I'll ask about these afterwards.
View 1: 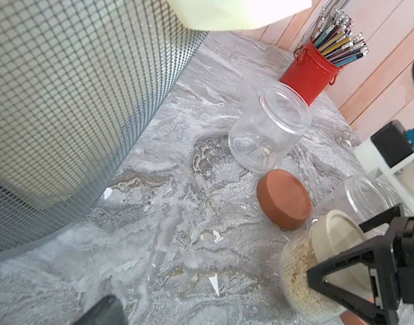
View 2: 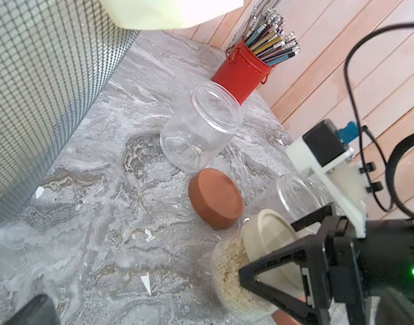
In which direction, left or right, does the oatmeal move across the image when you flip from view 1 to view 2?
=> left
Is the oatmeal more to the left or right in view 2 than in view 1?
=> left
